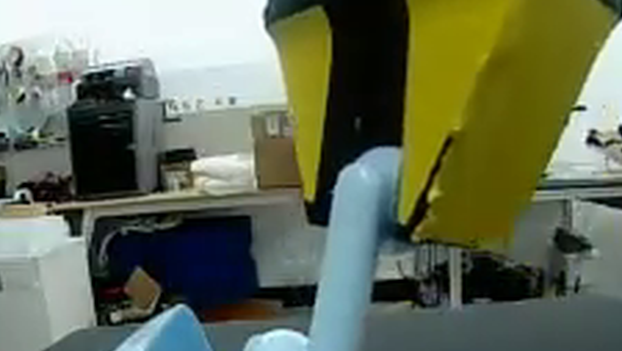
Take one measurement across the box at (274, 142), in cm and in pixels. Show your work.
Real span ≈ 31.7 cm
Edges: (271, 112), (279, 187)
Span in pixels = √((279 - 271)² + (187 - 112)²) = 75 px
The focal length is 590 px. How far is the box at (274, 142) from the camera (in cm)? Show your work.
Depth = focal length × real span / span in pixels = 590 × 31.7 / 75 = 249.4 cm
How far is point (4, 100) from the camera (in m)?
3.106
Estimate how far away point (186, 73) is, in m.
2.998
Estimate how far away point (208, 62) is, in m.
2.978
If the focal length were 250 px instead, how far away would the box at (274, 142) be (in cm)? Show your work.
Depth = focal length × real span / span in pixels = 250 × 31.7 / 75 = 105.7 cm
